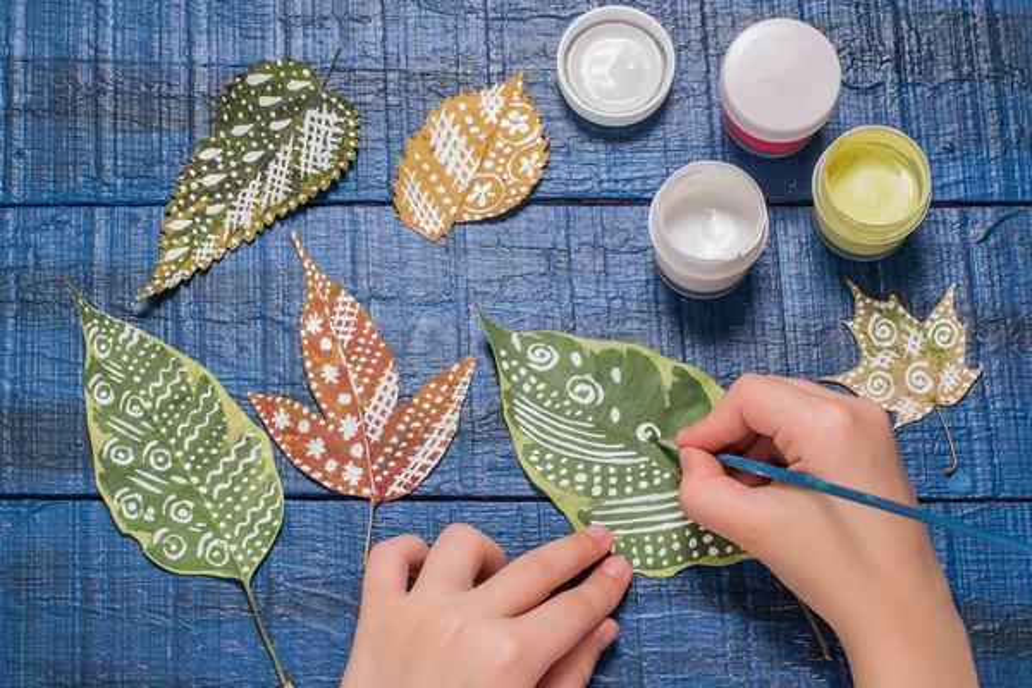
What depth would a depth sensor at the camera report for the orange leaf with white dots at (x=360, y=401)?
0.482 m
Find the depth of the jar of yellow paint at (x=871, y=191).
0.481 m
The orange leaf with white dots at (x=360, y=401) — how wide is it in reality?
0.063 m
how wide the jar of yellow paint at (x=871, y=191) is?
0.036 m
what is distance of the jar of white paint at (x=707, y=229) to the camera
0.481 m
